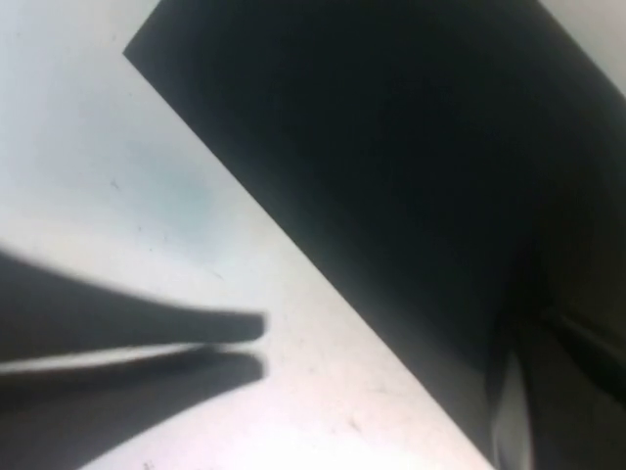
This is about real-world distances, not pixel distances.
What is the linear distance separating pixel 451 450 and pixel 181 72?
0.135 m

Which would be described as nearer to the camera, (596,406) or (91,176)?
(596,406)

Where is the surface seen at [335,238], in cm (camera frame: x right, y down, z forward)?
(0.9, -0.1, 16.8)

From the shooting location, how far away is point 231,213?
0.178 m

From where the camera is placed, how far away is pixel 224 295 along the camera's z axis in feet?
0.609

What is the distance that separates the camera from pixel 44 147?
0.195 metres

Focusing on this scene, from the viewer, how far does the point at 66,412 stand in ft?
0.366

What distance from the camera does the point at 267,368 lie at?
18.7 cm

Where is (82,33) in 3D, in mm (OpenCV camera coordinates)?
(-67, -62, 178)

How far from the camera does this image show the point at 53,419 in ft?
0.359

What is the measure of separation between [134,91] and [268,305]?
0.076 m

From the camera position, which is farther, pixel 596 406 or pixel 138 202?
pixel 138 202

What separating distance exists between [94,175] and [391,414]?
0.393ft

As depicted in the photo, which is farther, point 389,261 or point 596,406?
point 389,261

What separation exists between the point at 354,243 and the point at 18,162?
0.119m

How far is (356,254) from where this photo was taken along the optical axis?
16.7cm

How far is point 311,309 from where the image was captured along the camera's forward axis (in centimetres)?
17.7

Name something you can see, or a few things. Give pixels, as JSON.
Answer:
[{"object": "black lid", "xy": [391, 166]}]
